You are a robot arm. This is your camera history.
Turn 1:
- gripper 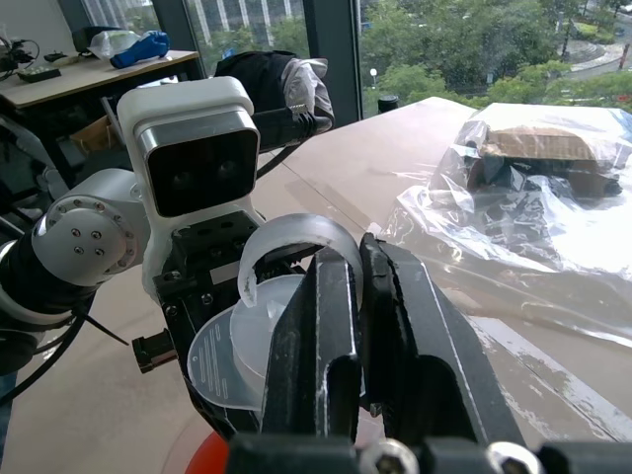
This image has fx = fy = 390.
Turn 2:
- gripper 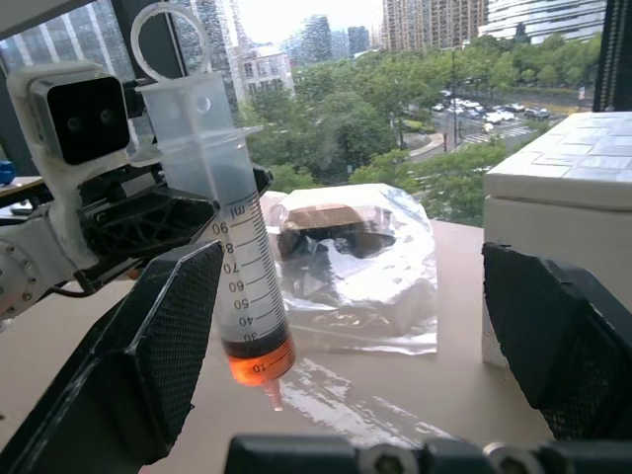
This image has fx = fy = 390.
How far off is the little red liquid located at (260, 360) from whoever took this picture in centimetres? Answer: 20.5 cm
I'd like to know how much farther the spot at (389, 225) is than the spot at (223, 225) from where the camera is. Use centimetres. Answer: 27.4 cm
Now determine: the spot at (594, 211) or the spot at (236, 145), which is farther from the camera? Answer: the spot at (594, 211)
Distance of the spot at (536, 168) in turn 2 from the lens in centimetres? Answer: 25.8 cm
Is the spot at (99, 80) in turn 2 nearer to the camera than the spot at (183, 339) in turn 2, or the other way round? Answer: the spot at (183, 339) in turn 2
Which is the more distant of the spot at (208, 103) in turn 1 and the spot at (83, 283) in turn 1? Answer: the spot at (83, 283) in turn 1
